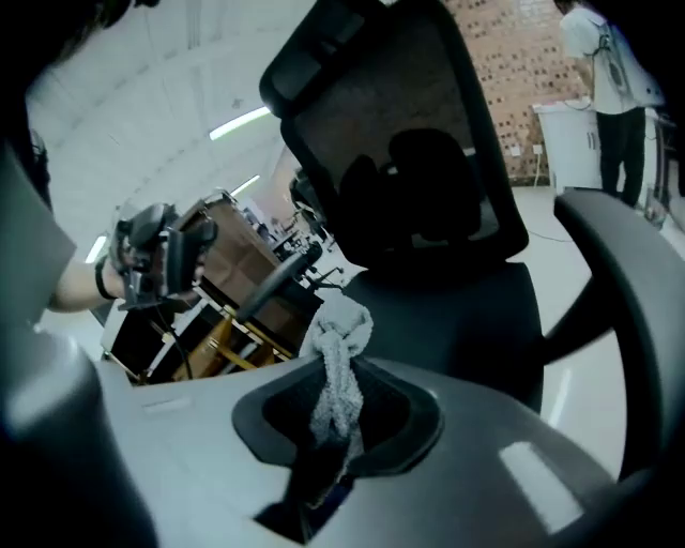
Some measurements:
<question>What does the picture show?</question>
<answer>A gripper's wrist-camera view of a grey cloth held above a light surface, with a black office chair, a hand holding a device and a person in the background.</answer>
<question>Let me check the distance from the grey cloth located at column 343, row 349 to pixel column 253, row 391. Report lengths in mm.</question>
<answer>58 millimeters</answer>
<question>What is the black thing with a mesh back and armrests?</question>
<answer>An office chair</answer>
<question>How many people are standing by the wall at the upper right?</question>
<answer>One person</answer>
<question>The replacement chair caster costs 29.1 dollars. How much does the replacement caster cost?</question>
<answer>It costs 29.1 dollars.</answer>
